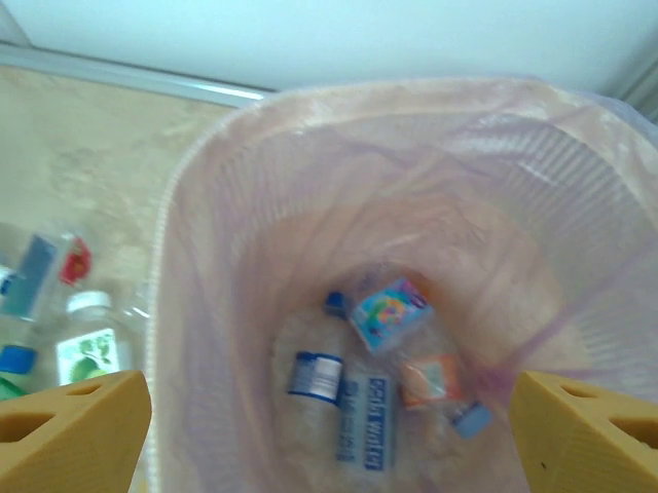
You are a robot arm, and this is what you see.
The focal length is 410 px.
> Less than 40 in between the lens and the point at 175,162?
Yes.
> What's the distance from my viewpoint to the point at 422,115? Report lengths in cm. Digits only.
22.2
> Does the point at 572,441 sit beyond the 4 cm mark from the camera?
Yes.
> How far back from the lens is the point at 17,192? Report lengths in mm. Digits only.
510
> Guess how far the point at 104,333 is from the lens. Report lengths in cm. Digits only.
40.1
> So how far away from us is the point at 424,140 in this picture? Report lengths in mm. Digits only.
234
